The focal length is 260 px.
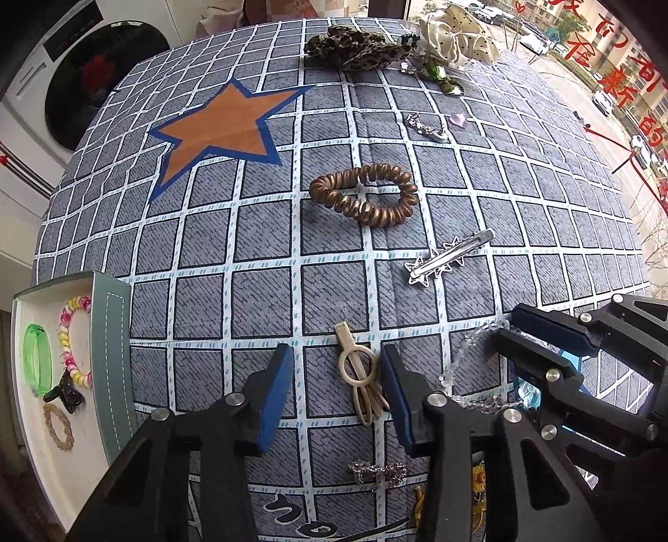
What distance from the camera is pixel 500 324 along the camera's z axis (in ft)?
0.430

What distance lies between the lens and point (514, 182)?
0.158 meters

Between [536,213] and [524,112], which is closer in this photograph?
[536,213]

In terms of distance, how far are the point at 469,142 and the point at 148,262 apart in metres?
0.255

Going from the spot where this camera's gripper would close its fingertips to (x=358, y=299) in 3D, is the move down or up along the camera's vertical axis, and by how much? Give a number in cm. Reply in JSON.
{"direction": "up", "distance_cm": 2.7}

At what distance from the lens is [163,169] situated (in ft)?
0.519

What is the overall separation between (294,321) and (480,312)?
0.105 metres

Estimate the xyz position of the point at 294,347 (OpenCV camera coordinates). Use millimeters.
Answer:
(-21, 32, 128)

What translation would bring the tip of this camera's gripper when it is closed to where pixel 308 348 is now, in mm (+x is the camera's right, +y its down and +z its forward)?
(-14, -2, -2)

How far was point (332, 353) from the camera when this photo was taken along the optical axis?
12.7cm

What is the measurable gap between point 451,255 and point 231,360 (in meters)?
0.133

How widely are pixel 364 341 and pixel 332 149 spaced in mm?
126

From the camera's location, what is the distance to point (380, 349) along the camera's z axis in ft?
0.417

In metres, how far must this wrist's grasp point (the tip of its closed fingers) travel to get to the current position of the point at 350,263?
0.047

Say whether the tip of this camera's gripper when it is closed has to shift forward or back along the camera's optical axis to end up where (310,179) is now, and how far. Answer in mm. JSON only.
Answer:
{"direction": "forward", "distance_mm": 23}

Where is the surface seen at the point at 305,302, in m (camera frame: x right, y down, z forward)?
(-0.016, 0.009, 0.134)

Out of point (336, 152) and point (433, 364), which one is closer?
point (433, 364)

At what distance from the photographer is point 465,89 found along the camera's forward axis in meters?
0.189

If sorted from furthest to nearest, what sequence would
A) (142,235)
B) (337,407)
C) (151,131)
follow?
(151,131) → (142,235) → (337,407)

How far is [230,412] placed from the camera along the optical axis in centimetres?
6.9

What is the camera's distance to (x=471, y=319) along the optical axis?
132 mm

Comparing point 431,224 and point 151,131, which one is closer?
point 431,224

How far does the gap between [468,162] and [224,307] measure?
194 millimetres

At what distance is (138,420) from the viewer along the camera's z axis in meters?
0.112

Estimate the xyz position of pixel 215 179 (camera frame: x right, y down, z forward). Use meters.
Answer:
(-0.084, -0.073, 0.154)

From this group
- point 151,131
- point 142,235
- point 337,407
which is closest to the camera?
point 337,407

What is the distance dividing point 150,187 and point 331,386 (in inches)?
7.71
